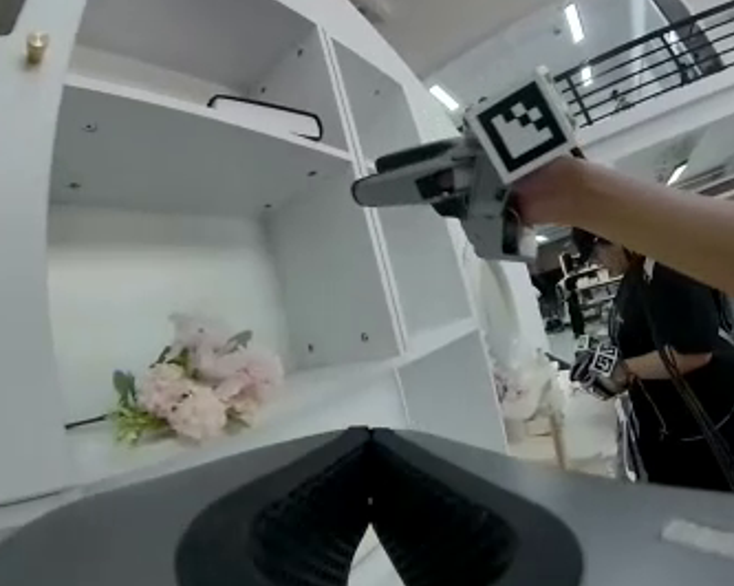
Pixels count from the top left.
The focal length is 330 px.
Query: If you stretched a string from the spot at (201, 331) straight to the spot at (600, 437), how long would it be (centimetres)? Roughly is fine.
Result: about 124 cm
Query: Where along the depth axis is the spot at (600, 437), counting from the camera (centimetres)? Roughly is fine.
Result: about 95 cm
Query: Say the depth of the spot at (611, 38). Measure in centimetres. Roughly is fine.
Result: about 393 cm
